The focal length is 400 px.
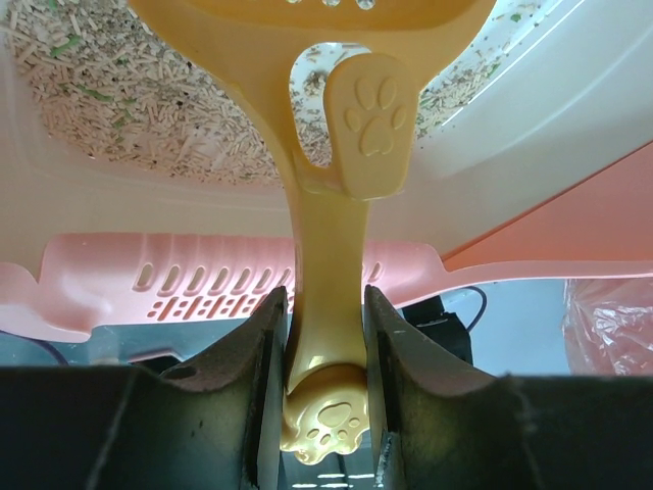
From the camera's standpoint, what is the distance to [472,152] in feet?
0.87

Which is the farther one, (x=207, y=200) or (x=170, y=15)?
(x=207, y=200)

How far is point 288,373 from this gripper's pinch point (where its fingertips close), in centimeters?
3.4

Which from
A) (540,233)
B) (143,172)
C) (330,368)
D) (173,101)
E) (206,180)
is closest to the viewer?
(330,368)

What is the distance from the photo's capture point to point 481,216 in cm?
25.8

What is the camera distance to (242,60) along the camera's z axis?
0.09 meters

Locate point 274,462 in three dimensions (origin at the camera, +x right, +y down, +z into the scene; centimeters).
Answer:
(-1.7, 6.4, 11.8)

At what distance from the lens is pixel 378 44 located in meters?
0.09

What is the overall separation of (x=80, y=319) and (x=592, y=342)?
269 mm

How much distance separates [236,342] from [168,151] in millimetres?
175

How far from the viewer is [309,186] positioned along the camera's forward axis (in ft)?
0.34

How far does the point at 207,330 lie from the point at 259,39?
1.948 ft

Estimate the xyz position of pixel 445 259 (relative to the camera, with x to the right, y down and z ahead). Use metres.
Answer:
(0.075, 0.009, 0.268)

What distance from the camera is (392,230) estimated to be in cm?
30.7

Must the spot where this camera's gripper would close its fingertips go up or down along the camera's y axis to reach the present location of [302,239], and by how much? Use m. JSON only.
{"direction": "up", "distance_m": 0.021}

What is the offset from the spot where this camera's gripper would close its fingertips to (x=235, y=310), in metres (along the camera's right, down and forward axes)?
(-0.054, 0.018, 0.082)

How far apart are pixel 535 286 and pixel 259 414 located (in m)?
0.82

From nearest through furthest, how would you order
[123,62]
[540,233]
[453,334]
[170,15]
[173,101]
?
[170,15]
[123,62]
[173,101]
[540,233]
[453,334]

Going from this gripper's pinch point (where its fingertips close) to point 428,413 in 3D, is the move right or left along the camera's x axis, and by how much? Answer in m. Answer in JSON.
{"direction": "right", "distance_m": 0.017}

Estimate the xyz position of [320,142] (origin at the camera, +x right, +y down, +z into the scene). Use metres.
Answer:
(-0.008, -0.067, 0.258)

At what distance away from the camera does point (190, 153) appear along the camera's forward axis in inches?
9.42

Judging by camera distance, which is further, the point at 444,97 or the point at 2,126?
the point at 444,97

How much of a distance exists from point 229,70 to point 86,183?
186 millimetres

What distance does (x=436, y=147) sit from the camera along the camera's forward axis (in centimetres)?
28.1

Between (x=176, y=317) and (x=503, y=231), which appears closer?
(x=176, y=317)

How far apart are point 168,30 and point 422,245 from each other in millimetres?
201

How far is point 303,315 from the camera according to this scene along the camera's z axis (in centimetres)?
11.8
